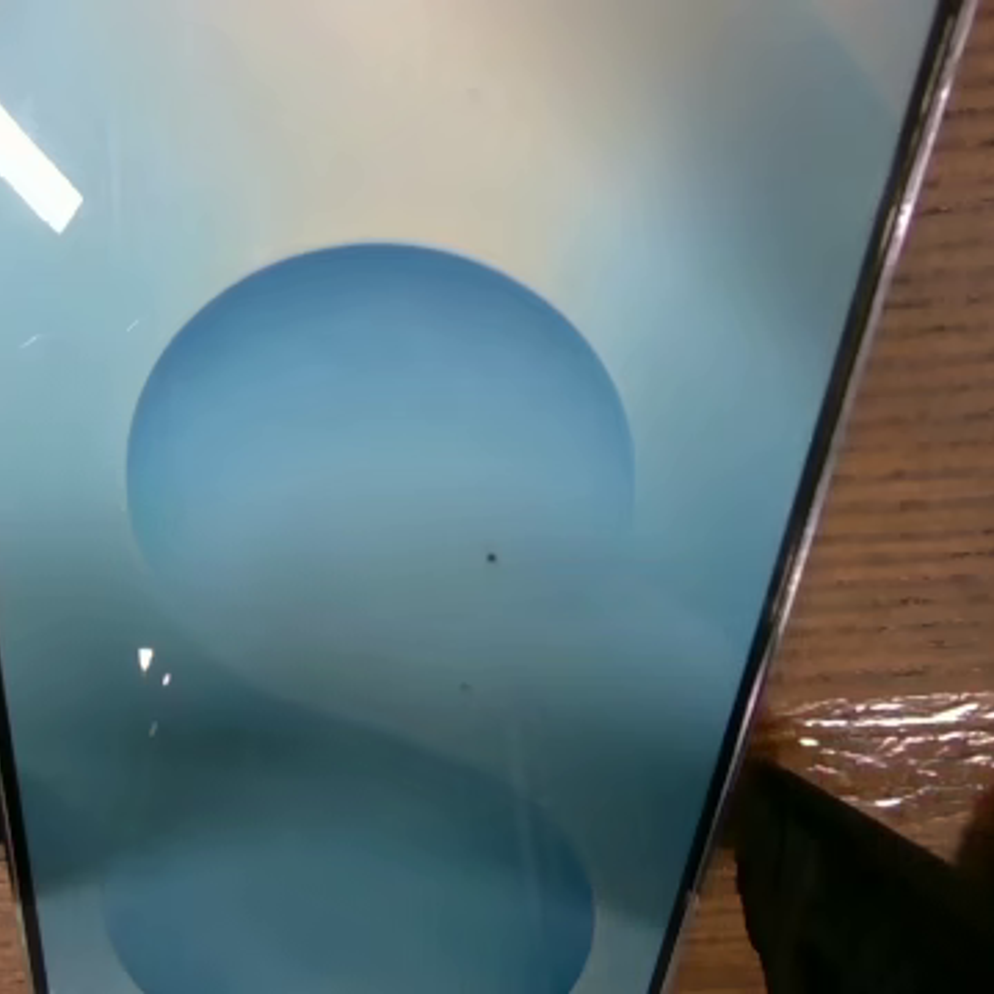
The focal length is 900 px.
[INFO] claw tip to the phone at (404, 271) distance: 58 millimeters
